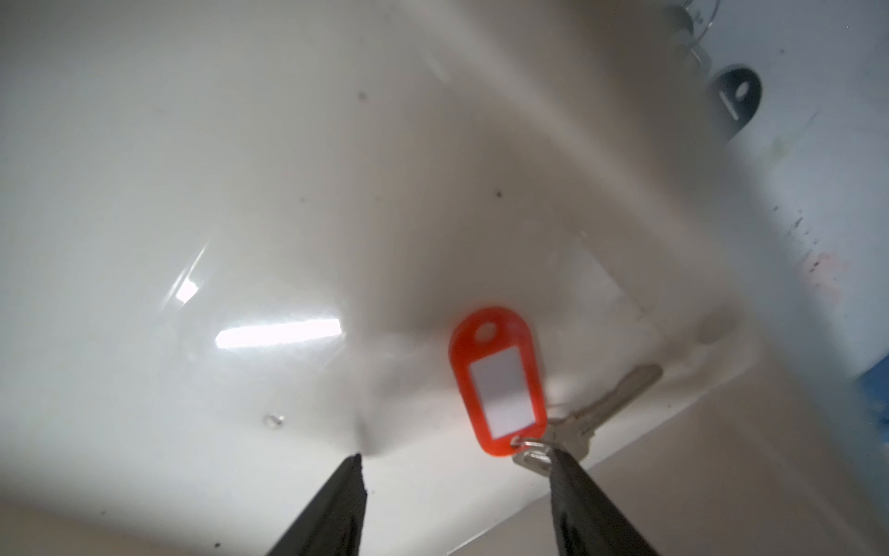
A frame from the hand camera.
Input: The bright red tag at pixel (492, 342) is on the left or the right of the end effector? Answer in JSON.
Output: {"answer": "right"}
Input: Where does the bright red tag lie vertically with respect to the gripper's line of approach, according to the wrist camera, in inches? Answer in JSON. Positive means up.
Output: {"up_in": 1.1}
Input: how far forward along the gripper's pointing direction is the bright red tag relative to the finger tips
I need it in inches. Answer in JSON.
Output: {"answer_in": 0.7}
